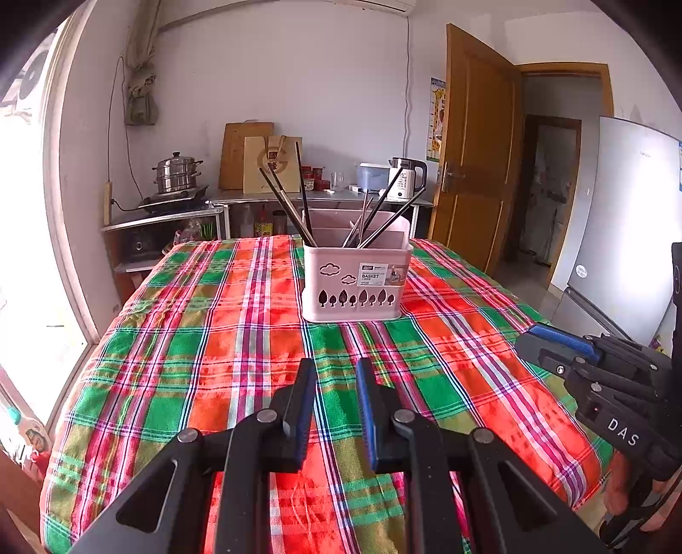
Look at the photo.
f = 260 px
Query: Depth to the surface at (152, 304), please.
A) 0.64 m
B) 0.36 m
C) 0.11 m
D) 0.20 m
Result: B) 0.36 m
Query: Along the viewing direction, how far away is the surface at (300, 113)?
A) 0.90 m
B) 0.60 m
C) 1.34 m
Result: C) 1.34 m
Query: Please tell me whether the surface at (432, 89) or the surface at (197, 226) is farther from the camera.
A) the surface at (197, 226)
B) the surface at (432, 89)
Result: B) the surface at (432, 89)
